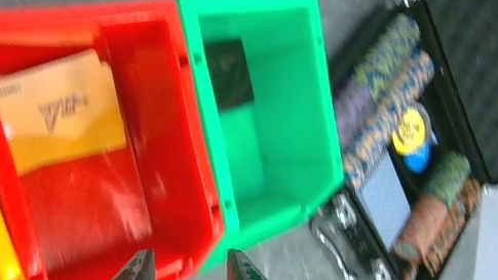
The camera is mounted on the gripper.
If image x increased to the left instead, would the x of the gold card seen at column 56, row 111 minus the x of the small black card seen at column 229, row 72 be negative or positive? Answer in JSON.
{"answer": "positive"}

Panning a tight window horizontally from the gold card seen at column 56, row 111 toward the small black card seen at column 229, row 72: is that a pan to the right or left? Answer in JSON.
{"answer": "right"}

